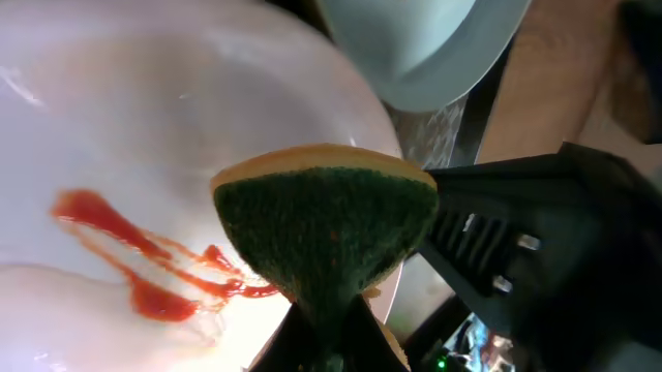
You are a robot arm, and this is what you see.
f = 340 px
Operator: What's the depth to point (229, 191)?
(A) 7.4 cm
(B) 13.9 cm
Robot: (A)
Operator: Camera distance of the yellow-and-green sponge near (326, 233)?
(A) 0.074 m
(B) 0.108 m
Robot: (A)
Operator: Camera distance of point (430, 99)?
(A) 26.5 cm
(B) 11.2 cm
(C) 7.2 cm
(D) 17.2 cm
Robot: (D)
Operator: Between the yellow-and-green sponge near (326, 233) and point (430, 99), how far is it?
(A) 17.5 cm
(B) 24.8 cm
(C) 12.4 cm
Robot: (C)
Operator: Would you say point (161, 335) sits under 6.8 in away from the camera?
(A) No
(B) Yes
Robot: (B)
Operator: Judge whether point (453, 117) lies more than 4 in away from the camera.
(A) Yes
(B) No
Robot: (A)
